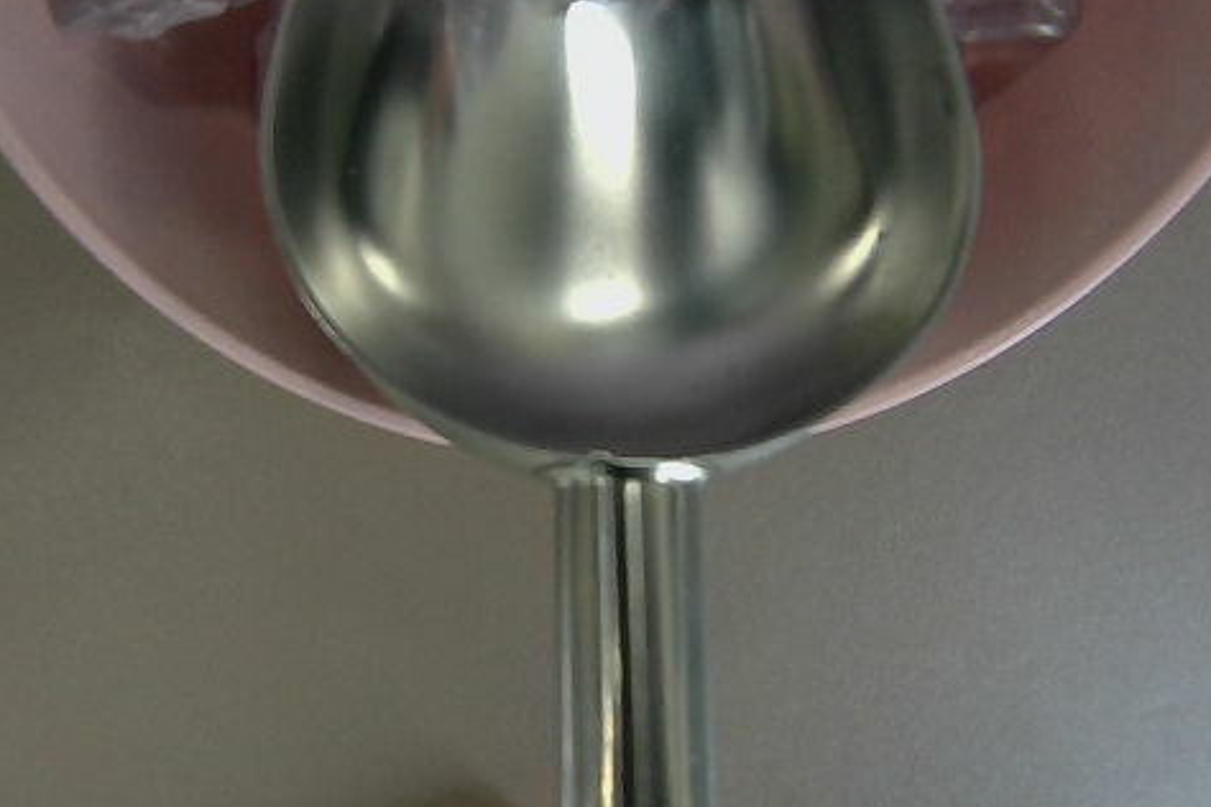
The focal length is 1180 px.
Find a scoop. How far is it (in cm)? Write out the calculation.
Pixel: (624, 167)
Opposite edges: (299, 288), (872, 377)
Size in pixels = √((872 - 299)² + (377 - 288)²) = 580 px
Physical size ≈ 7.2 cm
Distance from the camera = focal length · physical size / size in pixels = 1180 · 7.2 / 580 = 14.6 cm
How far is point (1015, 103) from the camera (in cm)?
20.5
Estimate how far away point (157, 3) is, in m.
0.198
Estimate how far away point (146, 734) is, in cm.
33.6
